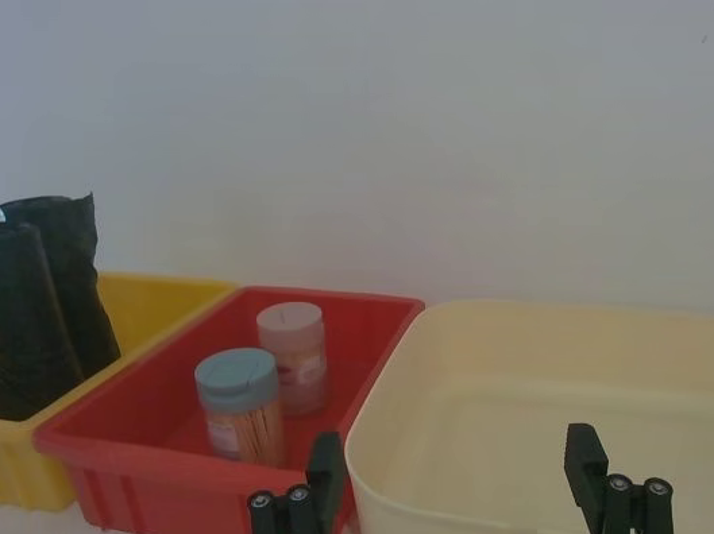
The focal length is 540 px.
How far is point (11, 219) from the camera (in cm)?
39.1
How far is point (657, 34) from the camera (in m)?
0.424
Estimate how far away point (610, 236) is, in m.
0.495
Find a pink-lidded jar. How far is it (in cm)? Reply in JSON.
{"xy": [289, 327], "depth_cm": 39.5}
